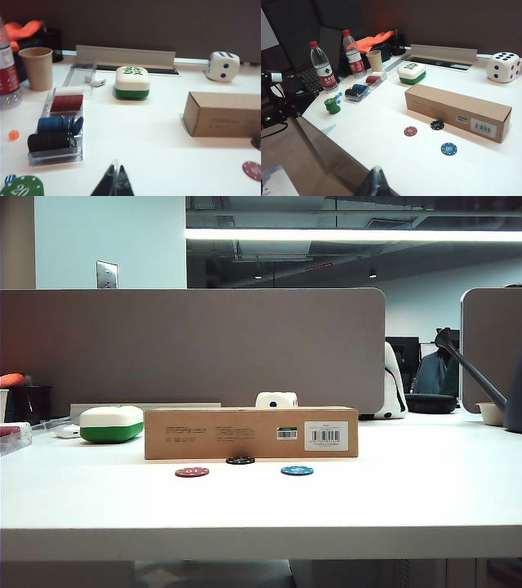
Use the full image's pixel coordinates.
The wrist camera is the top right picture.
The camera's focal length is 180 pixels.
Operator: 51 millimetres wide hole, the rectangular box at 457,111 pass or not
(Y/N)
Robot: N
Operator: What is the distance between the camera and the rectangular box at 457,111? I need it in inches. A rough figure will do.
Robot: 19 inches
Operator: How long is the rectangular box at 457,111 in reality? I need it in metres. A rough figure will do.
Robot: 0.29 metres
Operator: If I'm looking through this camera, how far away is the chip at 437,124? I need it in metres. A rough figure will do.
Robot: 0.54 metres
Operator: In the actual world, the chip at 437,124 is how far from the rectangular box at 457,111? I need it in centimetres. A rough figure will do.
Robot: 8 centimetres
